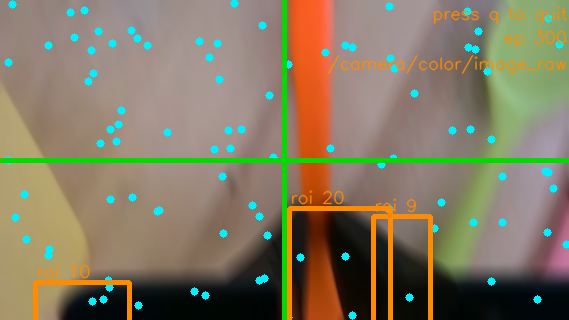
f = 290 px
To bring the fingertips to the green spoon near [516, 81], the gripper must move 8 centimeters right, 5 centimeters up and 2 centimeters forward.
